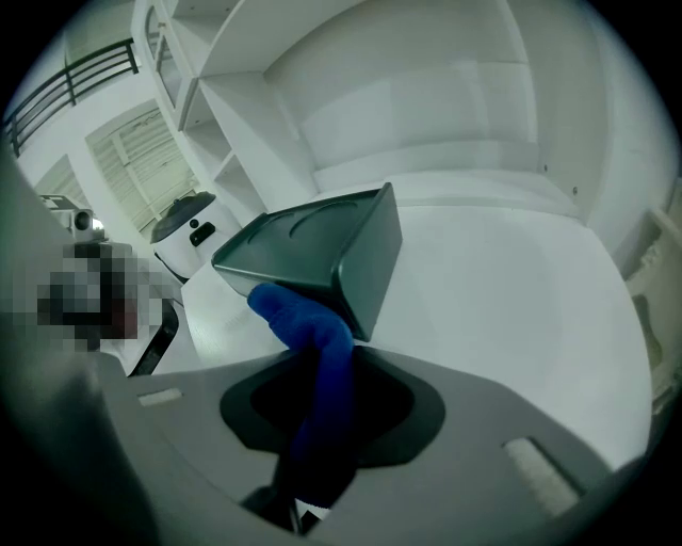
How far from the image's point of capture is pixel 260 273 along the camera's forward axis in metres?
0.134

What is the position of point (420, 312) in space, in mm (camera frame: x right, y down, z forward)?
(71, 39, 130)

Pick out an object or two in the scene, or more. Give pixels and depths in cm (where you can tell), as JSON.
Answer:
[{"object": "blue cloth", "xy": [309, 320], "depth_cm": 10.2}, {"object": "box", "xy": [331, 257]}]

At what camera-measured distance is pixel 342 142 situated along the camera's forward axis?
443 mm

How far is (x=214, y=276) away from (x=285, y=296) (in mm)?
407

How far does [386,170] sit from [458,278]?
1.329 feet

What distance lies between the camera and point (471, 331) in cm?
10.1

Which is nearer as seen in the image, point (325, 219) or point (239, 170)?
point (325, 219)

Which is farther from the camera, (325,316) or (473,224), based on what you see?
(473,224)

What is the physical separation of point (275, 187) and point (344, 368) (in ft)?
1.703

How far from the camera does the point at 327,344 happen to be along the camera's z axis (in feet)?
0.314

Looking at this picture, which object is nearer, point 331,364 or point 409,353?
point 331,364

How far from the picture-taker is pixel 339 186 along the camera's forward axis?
0.530 m

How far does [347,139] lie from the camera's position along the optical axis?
0.427m

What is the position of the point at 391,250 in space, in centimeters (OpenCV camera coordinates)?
(5.4, -1.9, 16.1)

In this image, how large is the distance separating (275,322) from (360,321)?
0.060 m

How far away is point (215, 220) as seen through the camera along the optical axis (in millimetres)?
824

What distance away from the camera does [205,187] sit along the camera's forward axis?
1087 millimetres
